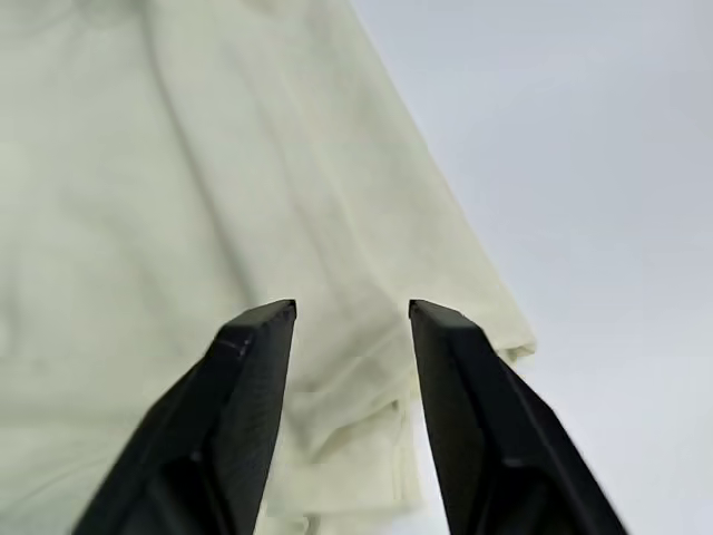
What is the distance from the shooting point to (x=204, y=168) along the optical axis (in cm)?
16.0

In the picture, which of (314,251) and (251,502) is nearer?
(251,502)

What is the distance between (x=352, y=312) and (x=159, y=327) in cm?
7.8

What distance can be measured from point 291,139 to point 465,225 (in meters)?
0.098

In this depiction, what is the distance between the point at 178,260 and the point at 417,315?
0.358ft

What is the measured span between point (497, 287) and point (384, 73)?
139 mm

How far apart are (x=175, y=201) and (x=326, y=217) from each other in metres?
0.069

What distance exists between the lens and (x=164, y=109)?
17.9cm

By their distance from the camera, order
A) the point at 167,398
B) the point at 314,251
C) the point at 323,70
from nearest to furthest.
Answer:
the point at 167,398 → the point at 314,251 → the point at 323,70

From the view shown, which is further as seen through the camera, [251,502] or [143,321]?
[143,321]

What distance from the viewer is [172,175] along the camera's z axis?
16.0 centimetres

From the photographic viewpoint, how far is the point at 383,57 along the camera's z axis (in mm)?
200

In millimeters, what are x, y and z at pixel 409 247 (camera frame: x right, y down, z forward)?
(25, -18, 158)

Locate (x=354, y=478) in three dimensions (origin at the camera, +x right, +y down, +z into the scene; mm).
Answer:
(-1, 64, 113)

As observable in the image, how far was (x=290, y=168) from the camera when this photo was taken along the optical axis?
0.167 m

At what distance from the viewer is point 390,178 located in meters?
0.173

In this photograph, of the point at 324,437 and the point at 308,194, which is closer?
the point at 324,437

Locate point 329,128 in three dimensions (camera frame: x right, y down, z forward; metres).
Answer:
(-0.015, -0.085, 0.183)

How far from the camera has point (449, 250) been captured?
158 millimetres

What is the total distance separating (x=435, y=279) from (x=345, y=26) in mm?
171

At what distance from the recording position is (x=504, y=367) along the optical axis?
6.4 centimetres

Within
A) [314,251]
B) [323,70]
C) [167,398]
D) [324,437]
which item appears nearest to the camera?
[167,398]

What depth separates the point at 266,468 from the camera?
0.246 ft
